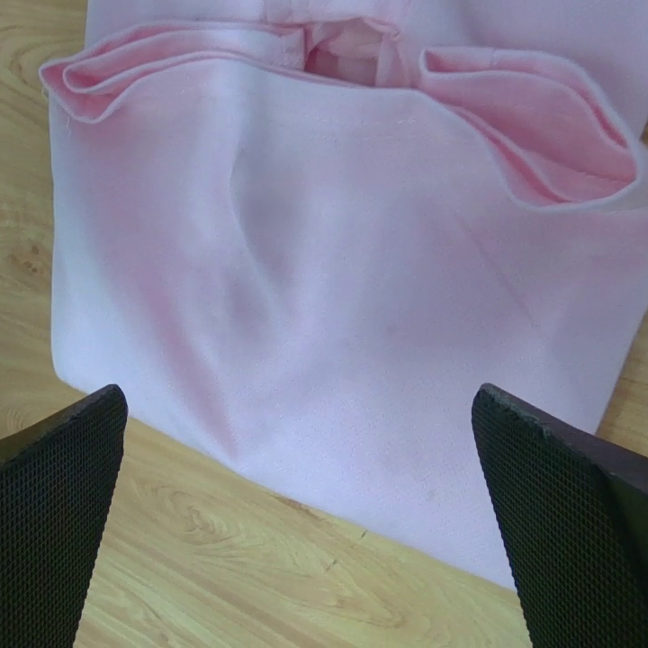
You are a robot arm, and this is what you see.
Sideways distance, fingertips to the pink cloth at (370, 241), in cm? right by 2.4
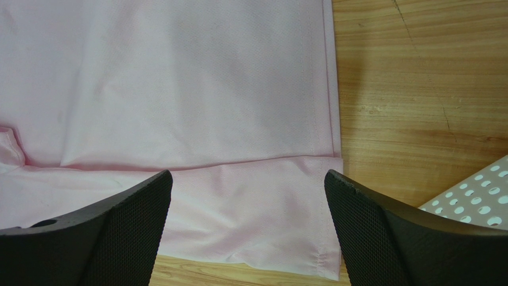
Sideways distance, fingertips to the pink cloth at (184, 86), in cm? left by 6.0
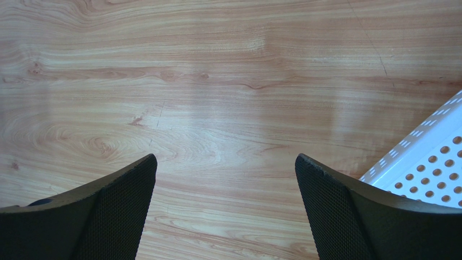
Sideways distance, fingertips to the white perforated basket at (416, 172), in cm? right by 17.0
